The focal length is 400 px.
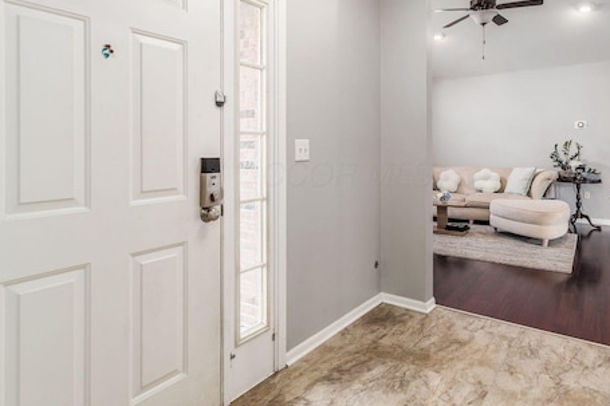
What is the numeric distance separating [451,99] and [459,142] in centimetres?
83

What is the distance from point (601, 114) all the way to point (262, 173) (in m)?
6.05

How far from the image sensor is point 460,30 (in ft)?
17.3

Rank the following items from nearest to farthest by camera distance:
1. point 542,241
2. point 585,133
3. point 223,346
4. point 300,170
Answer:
1. point 223,346
2. point 300,170
3. point 542,241
4. point 585,133

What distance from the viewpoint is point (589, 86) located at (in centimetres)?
564

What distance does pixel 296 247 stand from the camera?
2.25m

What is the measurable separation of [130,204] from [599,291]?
3.48m

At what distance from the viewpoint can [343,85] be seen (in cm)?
247

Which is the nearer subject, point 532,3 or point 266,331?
point 266,331

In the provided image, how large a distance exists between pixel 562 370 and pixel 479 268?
180 cm

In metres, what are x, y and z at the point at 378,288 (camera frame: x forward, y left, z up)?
(3.01, -0.56, -0.64)

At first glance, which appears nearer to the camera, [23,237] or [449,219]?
[23,237]

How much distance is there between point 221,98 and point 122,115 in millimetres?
426

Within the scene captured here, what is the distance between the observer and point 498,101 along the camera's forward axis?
21.6 ft

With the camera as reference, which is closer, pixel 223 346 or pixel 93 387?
pixel 93 387

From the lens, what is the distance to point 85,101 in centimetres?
137

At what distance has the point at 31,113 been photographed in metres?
1.27

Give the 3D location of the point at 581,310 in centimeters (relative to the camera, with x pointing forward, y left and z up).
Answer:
(273, -199, -77)

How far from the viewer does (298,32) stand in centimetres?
213

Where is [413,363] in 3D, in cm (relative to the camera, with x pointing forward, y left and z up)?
(218, -60, -86)

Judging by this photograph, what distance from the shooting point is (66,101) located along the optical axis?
1.33 m

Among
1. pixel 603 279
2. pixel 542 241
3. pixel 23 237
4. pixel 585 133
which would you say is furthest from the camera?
pixel 585 133

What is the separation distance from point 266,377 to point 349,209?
108 cm
